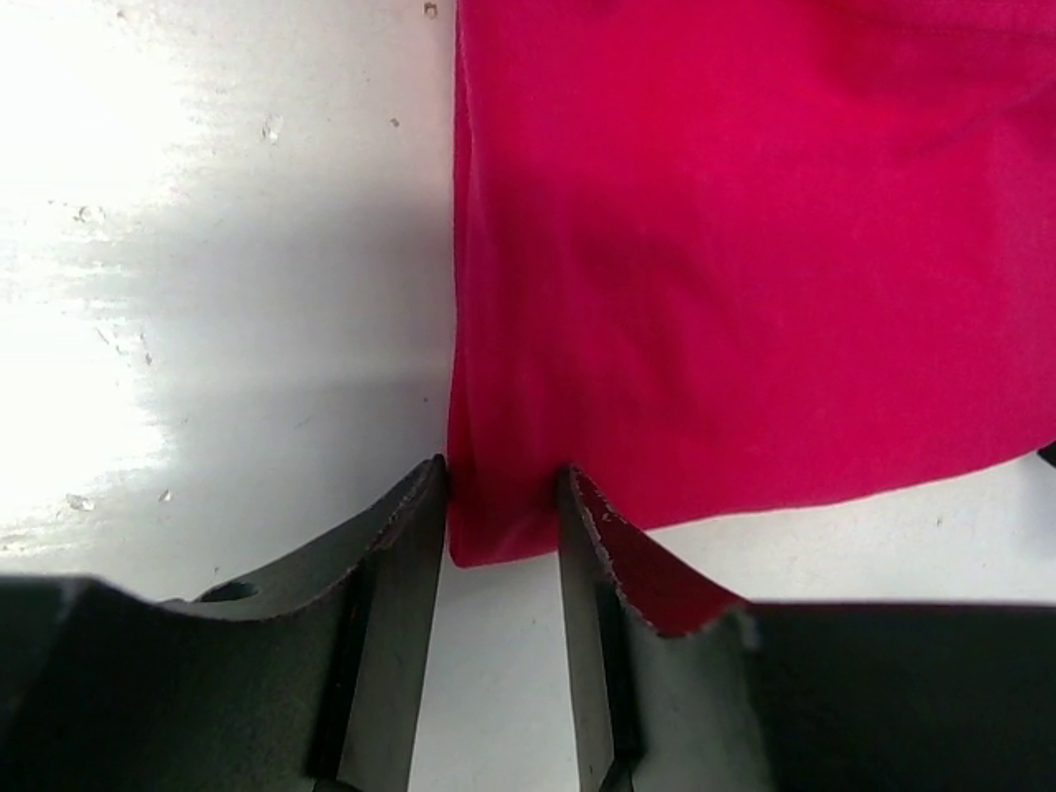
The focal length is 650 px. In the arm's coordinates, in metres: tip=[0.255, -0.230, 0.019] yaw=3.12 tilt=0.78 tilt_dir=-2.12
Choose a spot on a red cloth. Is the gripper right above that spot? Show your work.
Red cloth: pixel (756, 223)
Spot straight below the gripper: (494, 472)
Error right in the image ≈ 0.073 m
Error up in the image ≈ 0.059 m
Image right, in the arm's axes = (cos(yaw), sin(yaw)) = (cos(3.12), sin(3.12)) = (-1.000, 0.022)
Image up, in the arm's axes = (-sin(yaw), cos(yaw)) = (-0.022, -1.000)
Move = error right × image right + error up × image up = 0.073 × (-1.000, 0.022) + 0.059 × (-0.022, -1.000) = (-0.074, -0.057) m
Target = tip + move = (0.255, -0.230) + (-0.074, -0.057) = (0.181, -0.287) m
Length of the move = √((-0.074)² + (-0.057)²) = 0.093 m
Lined up (within 0.02 m)? 0.093 ≥ 0.02, so no
